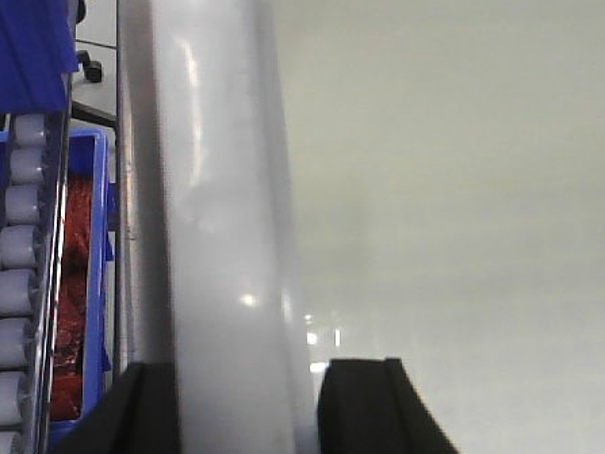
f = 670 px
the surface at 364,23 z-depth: 22 cm
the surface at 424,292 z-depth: 31 cm
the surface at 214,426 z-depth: 8 cm
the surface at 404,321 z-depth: 31 cm
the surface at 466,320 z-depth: 31 cm
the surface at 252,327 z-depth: 9 cm
